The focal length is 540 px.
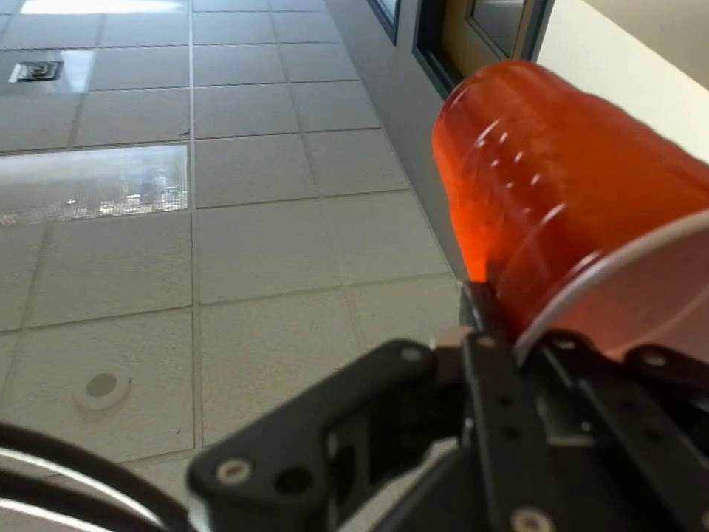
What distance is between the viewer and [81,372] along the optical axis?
1.742 metres

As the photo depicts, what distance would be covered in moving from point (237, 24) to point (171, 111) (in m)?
1.046

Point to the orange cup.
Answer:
[572,192]

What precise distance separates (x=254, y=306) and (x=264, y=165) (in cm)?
80.3

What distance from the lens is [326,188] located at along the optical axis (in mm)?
2409

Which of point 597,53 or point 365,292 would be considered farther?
point 365,292

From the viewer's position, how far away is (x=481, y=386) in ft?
0.330

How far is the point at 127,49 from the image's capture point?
10.087 feet

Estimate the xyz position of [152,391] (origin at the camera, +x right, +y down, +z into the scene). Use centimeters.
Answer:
(-62.3, 38.8, 171.6)

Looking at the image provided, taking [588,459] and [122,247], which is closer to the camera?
[588,459]

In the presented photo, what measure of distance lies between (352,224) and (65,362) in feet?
3.734

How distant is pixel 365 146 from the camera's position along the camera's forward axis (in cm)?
266.0

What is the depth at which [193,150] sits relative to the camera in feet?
8.255

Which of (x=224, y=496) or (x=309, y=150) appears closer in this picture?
(x=224, y=496)

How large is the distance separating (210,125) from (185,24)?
3.542 feet

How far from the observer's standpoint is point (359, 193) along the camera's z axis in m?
2.407

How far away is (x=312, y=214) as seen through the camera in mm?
2288

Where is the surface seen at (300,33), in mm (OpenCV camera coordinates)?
(-331, -1452, 3407)
